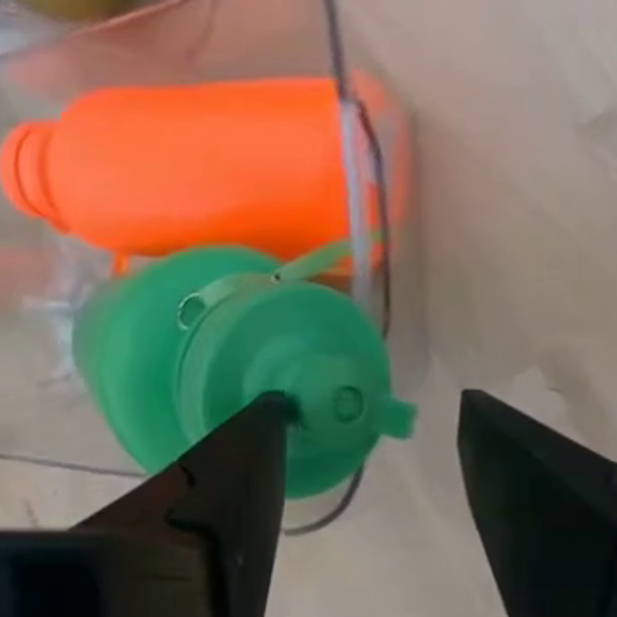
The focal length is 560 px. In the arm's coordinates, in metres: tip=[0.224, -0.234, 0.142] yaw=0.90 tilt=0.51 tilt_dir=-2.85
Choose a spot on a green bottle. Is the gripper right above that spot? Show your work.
Green bottle: at (219, 378)
Where the gripper would land: (370, 412)
Gap right in the image ≈ -0.028 m
Gap up in the image ≈ 0.006 m
Image right, in the arm's axes = (cos(yaw), sin(yaw)) = (cos(0.90), sin(0.90)) = (0.622, 0.783)
Image up, in the arm's axes = (-sin(yaw), cos(yaw)) = (-0.783, 0.622)
Move = gap right · image right + gap up · image up = -0.028 · (0.622, 0.783) + 0.006 · (-0.783, 0.622) = (-0.022, -0.018) m
Goal = tip + move = (0.224, -0.234) + (-0.022, -0.018) = (0.202, -0.252) m
Length of the move = √((-0.022)² + (-0.018)²) = 0.028 m
Lined up (within 0.02 m)? 0.028 ≥ 0.02, so no
